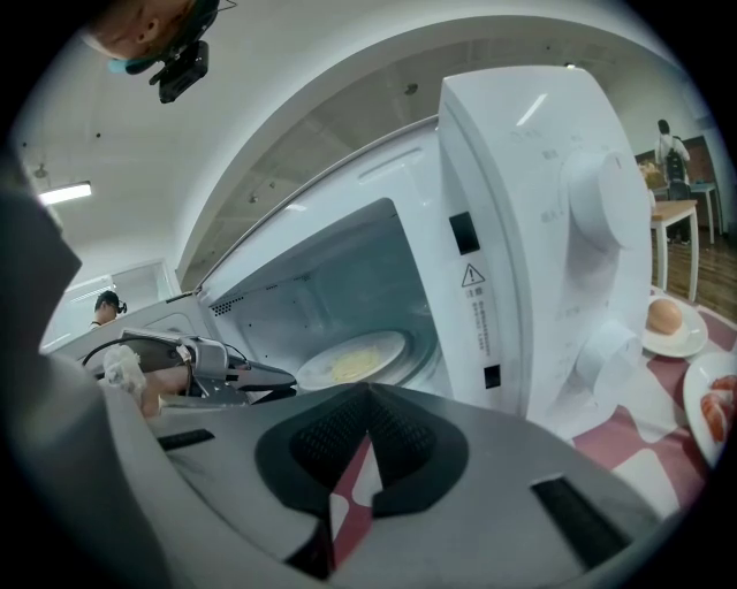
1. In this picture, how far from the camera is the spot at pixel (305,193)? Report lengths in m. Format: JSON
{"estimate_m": 0.106}
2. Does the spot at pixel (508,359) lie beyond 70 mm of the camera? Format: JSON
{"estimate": true}
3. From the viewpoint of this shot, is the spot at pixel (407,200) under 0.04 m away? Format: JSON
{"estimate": false}
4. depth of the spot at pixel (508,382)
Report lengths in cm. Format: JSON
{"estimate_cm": 9.0}
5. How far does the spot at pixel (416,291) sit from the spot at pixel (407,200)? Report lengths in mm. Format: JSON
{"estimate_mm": 276}
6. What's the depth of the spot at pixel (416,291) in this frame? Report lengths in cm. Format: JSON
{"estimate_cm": 34.9}
